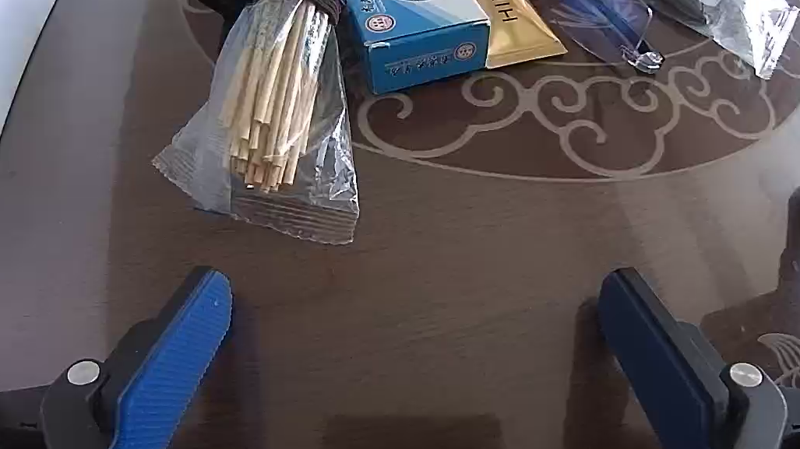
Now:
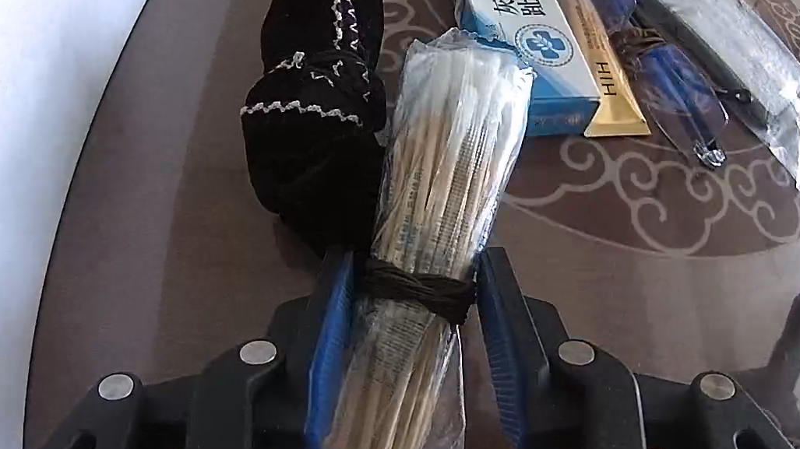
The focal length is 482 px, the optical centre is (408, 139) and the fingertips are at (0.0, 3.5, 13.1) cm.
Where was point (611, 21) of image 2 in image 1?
out of view
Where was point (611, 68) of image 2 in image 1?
out of view
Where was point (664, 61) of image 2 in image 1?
out of view
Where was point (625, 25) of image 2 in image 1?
out of view
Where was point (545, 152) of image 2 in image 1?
[442, 96]
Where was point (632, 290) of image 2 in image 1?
[581, 226]
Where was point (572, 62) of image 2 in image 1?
out of view
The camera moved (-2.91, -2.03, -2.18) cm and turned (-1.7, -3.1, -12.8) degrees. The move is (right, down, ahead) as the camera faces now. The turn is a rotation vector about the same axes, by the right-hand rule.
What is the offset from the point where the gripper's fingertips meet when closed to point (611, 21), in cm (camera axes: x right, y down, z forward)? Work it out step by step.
In image 1: out of view, so can't triangulate
Depth by eye ~ 21.7 cm
Right of the camera ~ 10.0 cm
Down from the camera ~ -5.8 cm
Offset = (right, down, depth) - fingertips = (10.0, -5.8, 21.7) - (0.0, 3.5, 13.1) = (10.0, -9.3, 8.6) cm
Between the fingers? no
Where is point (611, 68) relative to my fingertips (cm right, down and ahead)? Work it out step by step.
In image 1: out of view, so can't triangulate
Depth by eye ~ 20.1 cm
Right of the camera ~ 9.1 cm
Down from the camera ~ -3.2 cm
Offset = (right, down, depth) - fingertips = (9.1, -3.2, 20.1) - (0.0, 3.5, 13.1) = (9.1, -6.7, 7.0) cm
Between the fingers? no
